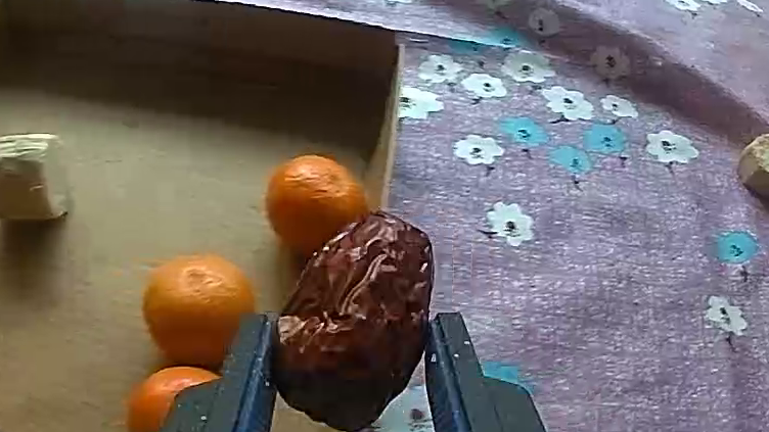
Q1. Check which of the chunk seen at <21, 173> and the wrinkled red date seen at <351, 329> is farther from the camera.
A1. It would be the chunk.

Q2. Exceeds 6 cm in width: the wrinkled red date seen at <351, 329>?
A2. no

Q3. what length is the wrinkled red date seen at <351, 329>
A3. 4.2 cm, roughly.

